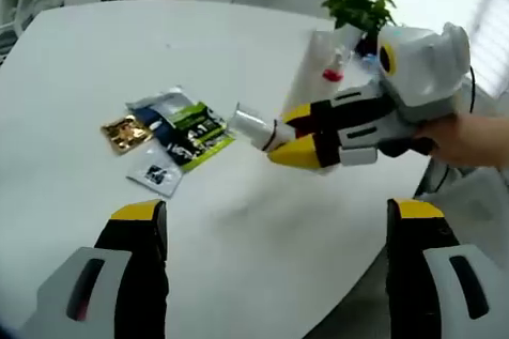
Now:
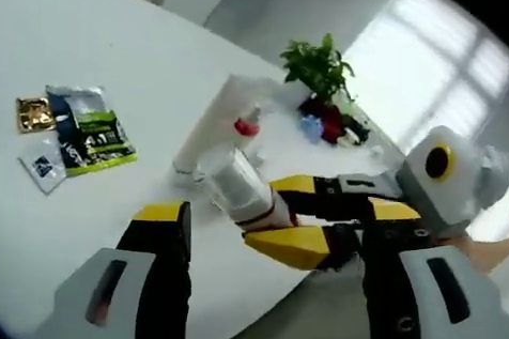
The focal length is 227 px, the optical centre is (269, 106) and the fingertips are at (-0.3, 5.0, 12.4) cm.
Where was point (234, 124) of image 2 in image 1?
[323, 74]
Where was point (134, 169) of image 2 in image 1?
[239, 145]
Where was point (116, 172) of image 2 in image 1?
[225, 154]
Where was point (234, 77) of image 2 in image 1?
[316, 32]
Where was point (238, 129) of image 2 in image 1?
[327, 77]
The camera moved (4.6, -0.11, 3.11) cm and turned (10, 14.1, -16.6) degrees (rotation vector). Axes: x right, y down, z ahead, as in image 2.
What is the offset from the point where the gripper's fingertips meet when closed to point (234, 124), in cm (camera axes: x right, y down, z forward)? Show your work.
In image 1: (323, 74)
Lens distortion: small
Without the rotation = (323, 74) rotated by (-10, -14.1, 16.6) degrees = (268, 122)
Parallax in x = 268 - 234 = 34 px
Pixels from centre = 268 - 269 = -1 px
Depth = (focal length * move right - pixels from centre * move ahead) / parallax = (227 * 4.6 - (-1) * 3.11) / 34 = (1044.2 - (-3.11)) / 34 = 1047.31 / 34 = 30.8 cm
Right of the camera = (x - centre x) * depth / focal length = (234 - 269) * 30.8 / 227 = -4.7 cm
Down from the camera = (y - centre y) * depth / focal length = (124 - 106) * 30.8 / 227 = 2.4 cm
From the fingertips = (right, down, depth) - fingertips = (-4.7, 2.4, 30.8) - (-0.3, 5.0, 12.4) = (-4.4, -2.6, 18.4) cm
Between the fingers? no
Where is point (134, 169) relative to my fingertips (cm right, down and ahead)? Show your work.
In image 1: (239, 145)
Lens distortion: too large to triangulate
Depth ~ 26.2 cm
Right of the camera ~ -18.7 cm
Down from the camera ~ 8.7 cm
From the fingertips = (right, down, depth) - fingertips = (-18.7, 8.7, 26.2) - (-0.3, 5.0, 12.4) = (-18.4, 3.7, 13.8) cm
Between the fingers? no
